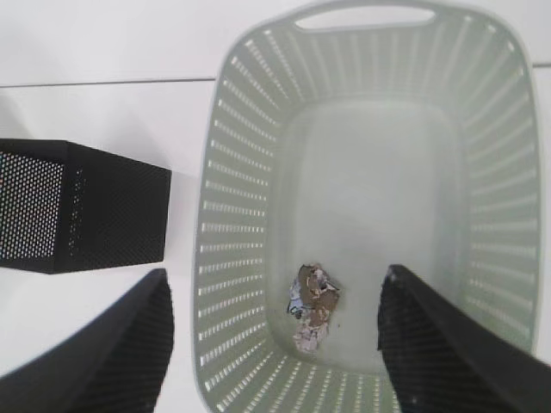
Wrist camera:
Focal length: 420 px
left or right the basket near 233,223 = Left.
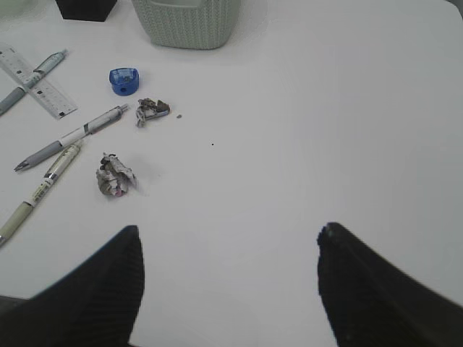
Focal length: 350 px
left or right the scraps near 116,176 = Left.
